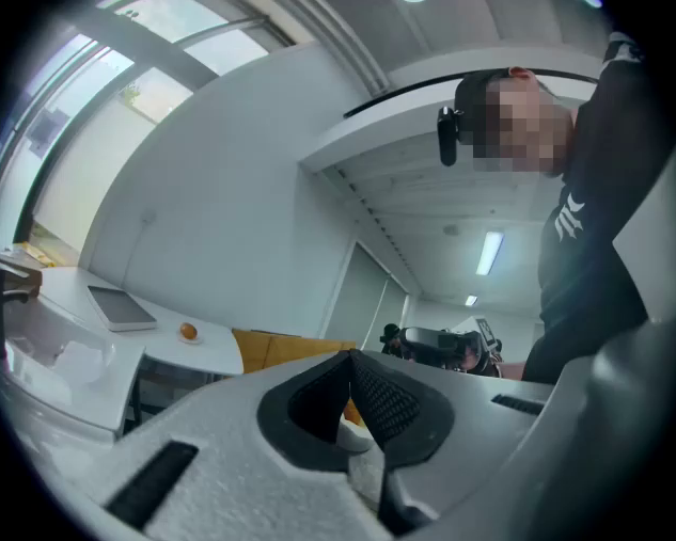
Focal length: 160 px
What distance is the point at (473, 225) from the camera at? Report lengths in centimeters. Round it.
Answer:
157cm
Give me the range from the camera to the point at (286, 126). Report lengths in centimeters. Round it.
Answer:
124cm
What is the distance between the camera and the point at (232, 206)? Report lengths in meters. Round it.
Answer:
1.08m
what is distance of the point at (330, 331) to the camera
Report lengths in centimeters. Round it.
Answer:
226cm
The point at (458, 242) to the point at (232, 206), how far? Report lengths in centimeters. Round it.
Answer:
271cm
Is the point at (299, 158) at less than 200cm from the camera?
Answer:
Yes
